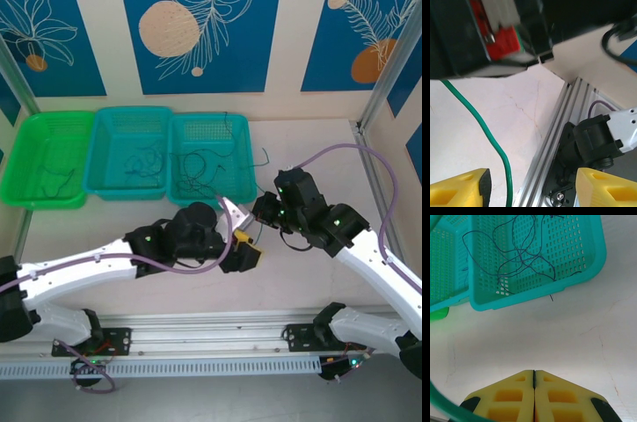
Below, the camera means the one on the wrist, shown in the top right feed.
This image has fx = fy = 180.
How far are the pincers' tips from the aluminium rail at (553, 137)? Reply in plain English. The aluminium rail at (553, 137) is located 346 mm from the end effector's fingertips.
